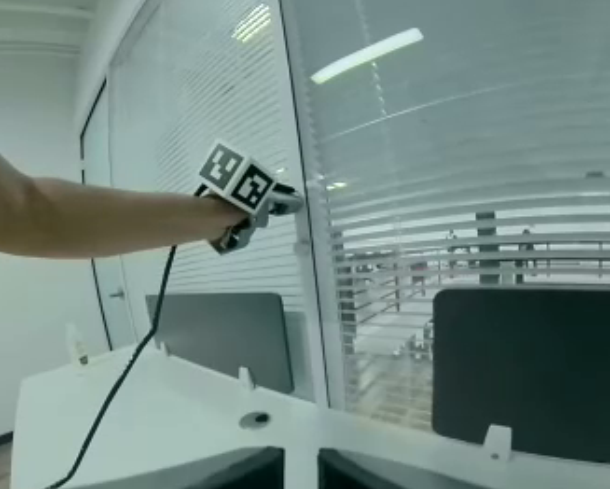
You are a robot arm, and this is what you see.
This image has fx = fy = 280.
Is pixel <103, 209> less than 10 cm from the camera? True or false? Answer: False.
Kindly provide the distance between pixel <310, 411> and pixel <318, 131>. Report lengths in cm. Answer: 55.4 cm.
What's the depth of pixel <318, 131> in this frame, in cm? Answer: 54.3 cm.
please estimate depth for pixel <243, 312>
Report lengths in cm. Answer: 63.8 cm.
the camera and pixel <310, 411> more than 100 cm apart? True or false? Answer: False.
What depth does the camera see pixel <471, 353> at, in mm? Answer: 331 mm.
